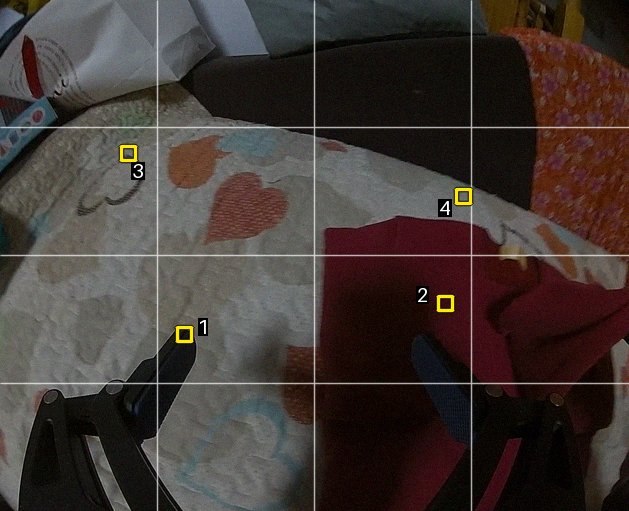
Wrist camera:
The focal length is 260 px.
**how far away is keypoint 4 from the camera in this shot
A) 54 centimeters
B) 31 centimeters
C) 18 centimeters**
B

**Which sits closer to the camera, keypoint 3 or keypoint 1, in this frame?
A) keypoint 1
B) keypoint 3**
A

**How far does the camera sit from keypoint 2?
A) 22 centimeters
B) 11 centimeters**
A

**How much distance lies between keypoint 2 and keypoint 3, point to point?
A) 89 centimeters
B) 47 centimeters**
B

